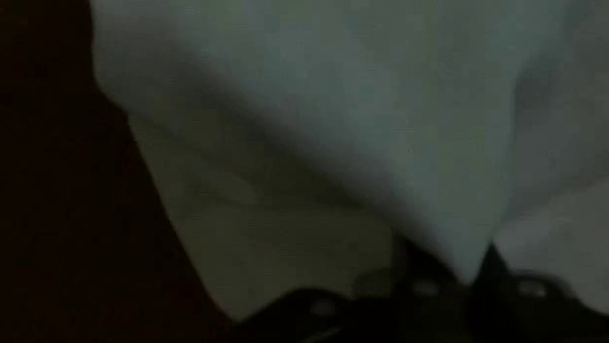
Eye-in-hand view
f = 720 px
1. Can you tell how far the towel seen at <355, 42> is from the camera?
13.3 centimeters
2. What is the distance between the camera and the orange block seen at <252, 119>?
not in frame
